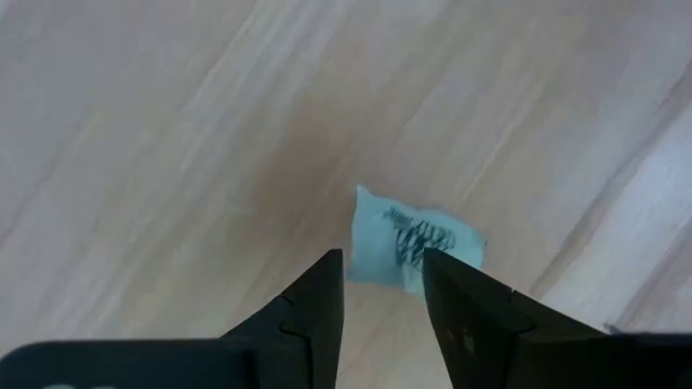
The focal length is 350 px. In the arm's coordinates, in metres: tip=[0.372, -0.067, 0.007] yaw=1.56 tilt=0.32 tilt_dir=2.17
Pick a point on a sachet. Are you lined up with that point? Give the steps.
Sachet: at (416, 240)
Going straight down, the gripper lands at: (381, 259)
Error right in the image ≈ 0.012 m
Error up in the image ≈ 0.005 m
Image right, in the arm's axes = (cos(yaw), sin(yaw)) = (cos(1.56), sin(1.56)) = (0.011, 1.000)
Image up, in the arm's axes = (-sin(yaw), cos(yaw)) = (-1.000, 0.011)
Move = error right * image right + error up * image up = 0.012 * (0.011, 1.000) + 0.005 * (-1.000, 0.011) = (-0.005, 0.012) m
Target = tip + move = (0.372, -0.067) + (-0.005, 0.012) = (0.367, -0.055) m
Distance to move = sqrt((-0.005)^2 + 0.012^2) = 0.013 m
Lined up (within 0.02 m)? 0.013 < 0.02, so yes
